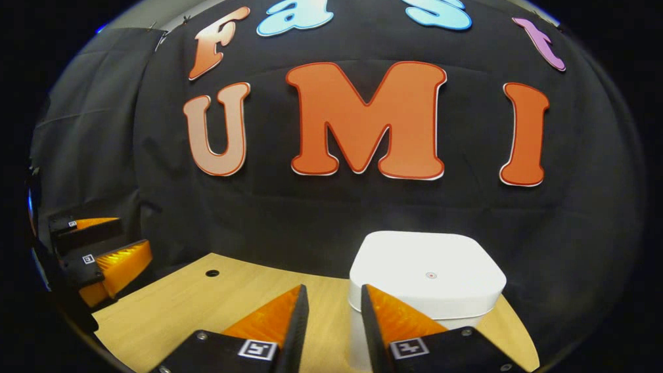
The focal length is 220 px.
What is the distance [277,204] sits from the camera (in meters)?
0.550

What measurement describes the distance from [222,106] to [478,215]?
734mm

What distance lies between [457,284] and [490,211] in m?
0.343

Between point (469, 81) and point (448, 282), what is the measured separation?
0.437 meters

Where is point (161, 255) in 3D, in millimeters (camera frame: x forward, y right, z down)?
(601, -690, 302)

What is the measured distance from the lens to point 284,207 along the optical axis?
54.8 cm

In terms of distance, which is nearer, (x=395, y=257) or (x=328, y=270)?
(x=395, y=257)

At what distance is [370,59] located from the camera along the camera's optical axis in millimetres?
366

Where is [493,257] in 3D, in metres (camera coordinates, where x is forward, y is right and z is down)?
(0.447, 0.474, 0.225)

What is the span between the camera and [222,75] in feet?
1.480

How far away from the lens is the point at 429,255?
25.9 centimetres

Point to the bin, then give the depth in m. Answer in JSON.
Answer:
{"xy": [428, 277], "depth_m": 0.204}

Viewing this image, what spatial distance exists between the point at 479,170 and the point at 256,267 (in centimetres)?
76.6

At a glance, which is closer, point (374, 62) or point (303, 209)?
point (374, 62)

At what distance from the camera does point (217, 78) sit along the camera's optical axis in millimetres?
456

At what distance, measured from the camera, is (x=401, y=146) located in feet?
1.339

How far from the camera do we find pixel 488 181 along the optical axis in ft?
1.263

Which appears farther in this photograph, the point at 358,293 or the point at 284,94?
the point at 284,94
